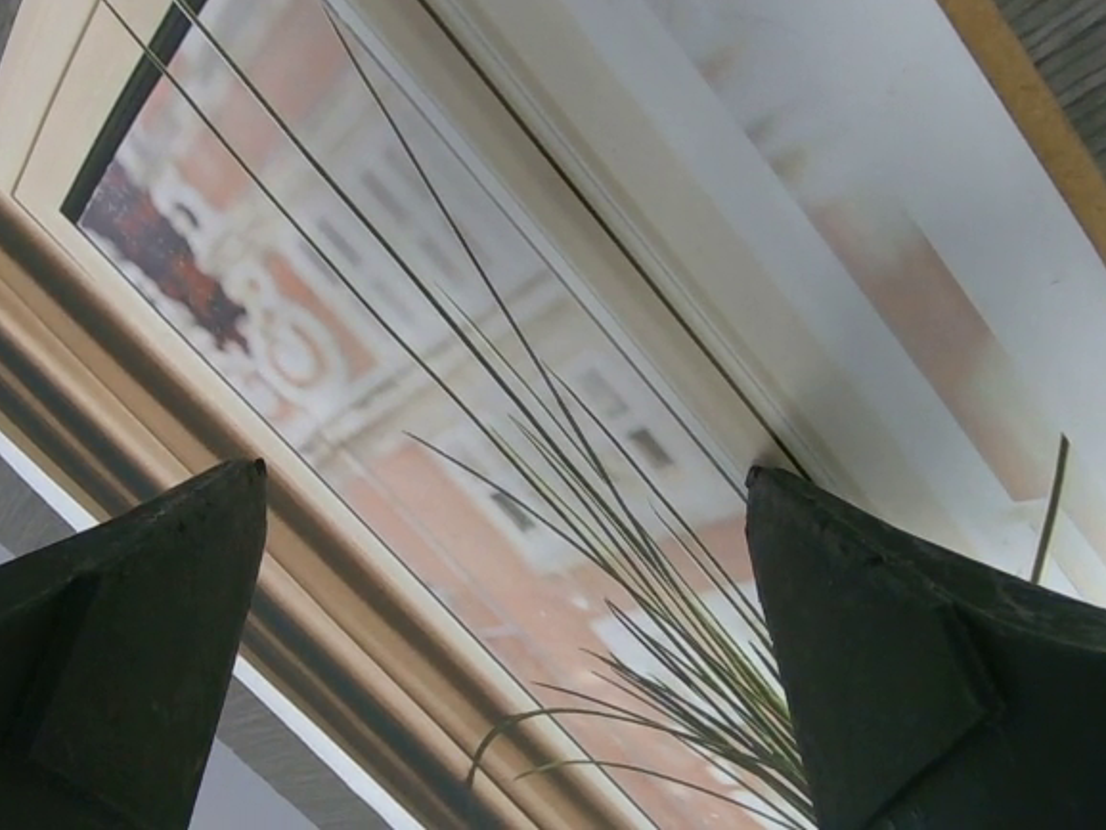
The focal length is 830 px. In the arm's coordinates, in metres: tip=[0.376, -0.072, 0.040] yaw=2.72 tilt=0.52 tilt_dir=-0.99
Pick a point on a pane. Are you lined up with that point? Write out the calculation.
Pane: pixel (196, 236)
Where the gripper would land: (556, 408)
Error right in the picture ≈ -0.085 m
Error up in the picture ≈ 0.022 m
Picture right, in the arm's axes = (cos(yaw), sin(yaw)) = (cos(2.72), sin(2.72)) = (-0.912, 0.409)
Picture up, in the arm's axes = (-sin(yaw), cos(yaw)) = (-0.409, -0.912)
Move = error right × picture right + error up × picture up = -0.085 × (-0.912, 0.409) + 0.022 × (-0.409, -0.912) = (0.069, -0.055) m
Goal = tip + move = (0.376, -0.072) + (0.069, -0.055) = (0.445, -0.127) m
Distance to move = √(0.069² + (-0.055)²) = 0.088 m
Lined up (within 0.02 m)? 0.088 ≥ 0.02, so no
